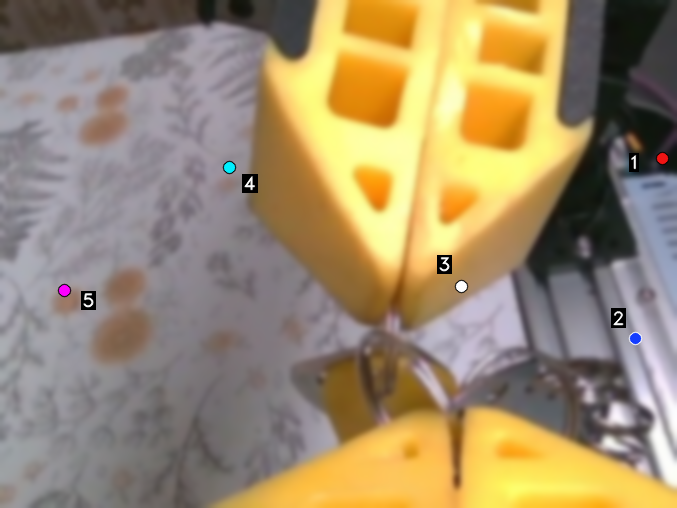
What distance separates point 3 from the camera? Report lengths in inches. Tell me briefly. Around 4.4in.
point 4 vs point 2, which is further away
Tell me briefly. The more distant is point 4.
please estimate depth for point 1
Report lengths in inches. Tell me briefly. Roughly 20.4in from the viewpoint.
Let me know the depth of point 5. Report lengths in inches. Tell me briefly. Looks like 21.6in.
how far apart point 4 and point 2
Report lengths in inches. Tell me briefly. Around 12.9in.
